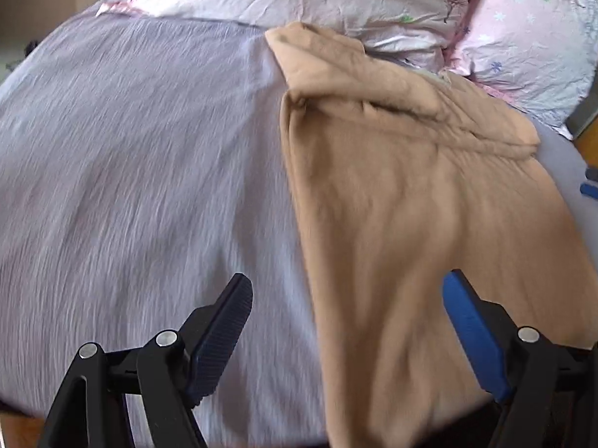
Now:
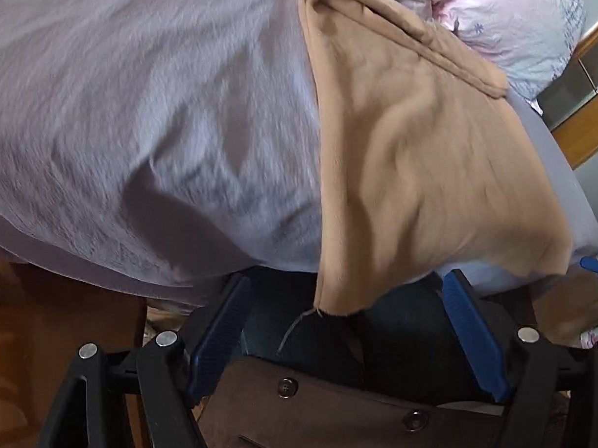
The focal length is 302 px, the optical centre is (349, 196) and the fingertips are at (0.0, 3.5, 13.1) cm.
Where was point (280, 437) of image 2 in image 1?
out of view
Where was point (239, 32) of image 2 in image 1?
[209, 228]
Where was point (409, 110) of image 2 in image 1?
[427, 267]
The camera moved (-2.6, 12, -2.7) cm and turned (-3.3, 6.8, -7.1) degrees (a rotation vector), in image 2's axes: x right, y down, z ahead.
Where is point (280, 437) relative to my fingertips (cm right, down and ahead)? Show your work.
Match in image 1: out of view, so can't triangulate
Estimated depth ≈ 19.2 cm
Right of the camera ≈ -5.9 cm
Down from the camera ≈ 20.7 cm
Offset = (right, down, depth) − fingertips = (-5.9, 20.7, 19.2) − (0.0, 3.5, 13.1) = (-5.9, 17.2, 6.1) cm
Between the fingers? no
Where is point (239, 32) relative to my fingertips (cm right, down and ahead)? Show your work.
Match in image 1: (209, 228)
Lens distortion: too large to triangulate
Estimated depth ≈ 19.4 cm
Right of the camera ≈ -8.4 cm
Down from the camera ≈ -12.6 cm
Offset = (right, down, depth) − fingertips = (-8.4, -12.6, 19.4) − (0.0, 3.5, 13.1) = (-8.4, -16.1, 6.3) cm
Between the fingers? no
